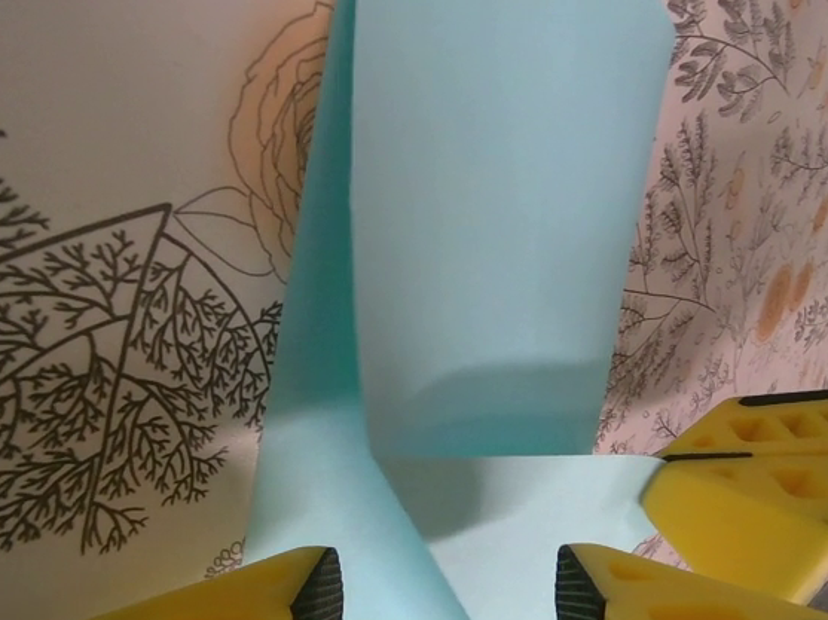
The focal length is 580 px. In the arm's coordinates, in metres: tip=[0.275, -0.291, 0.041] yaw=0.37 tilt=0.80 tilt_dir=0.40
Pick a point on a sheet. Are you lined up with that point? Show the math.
Sheet: at (479, 223)
Going straight down, the gripper lands at: (343, 495)
Offset right in the image ≈ 0.037 m
Offset up in the image ≈ 0.046 m
Image right, in the arm's axes = (cos(yaw), sin(yaw)) = (cos(0.37), sin(0.37)) = (0.932, 0.362)
Image up, in the arm's axes = (-sin(yaw), cos(yaw)) = (-0.362, 0.932)
Move = offset right · image right + offset up · image up = 0.037 · (0.932, 0.362) + 0.046 · (-0.362, 0.932) = (0.018, 0.056) m
New position = tip + move = (0.275, -0.291) + (0.018, 0.056) = (0.293, -0.235) m
Distance to move = √(0.018² + 0.056²) = 0.059 m
Lined up (within 0.02 m)? 0.059 ≥ 0.02, so no
